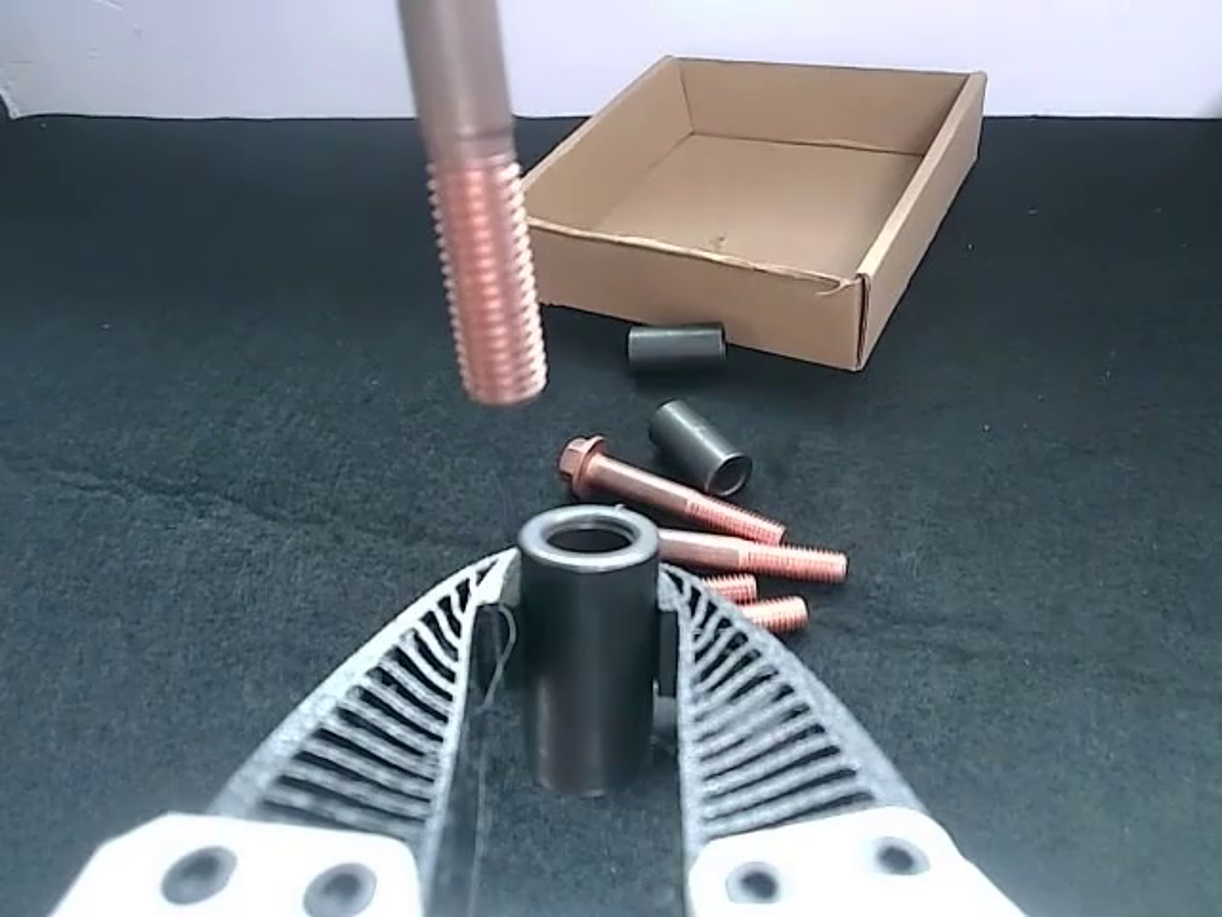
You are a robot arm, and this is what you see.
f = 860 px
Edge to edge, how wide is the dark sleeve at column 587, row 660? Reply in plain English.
The dark sleeve at column 587, row 660: about 0.8 inches.
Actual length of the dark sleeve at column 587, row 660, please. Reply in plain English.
around 1.7 inches
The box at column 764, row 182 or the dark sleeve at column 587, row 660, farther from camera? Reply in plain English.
Farther: the box
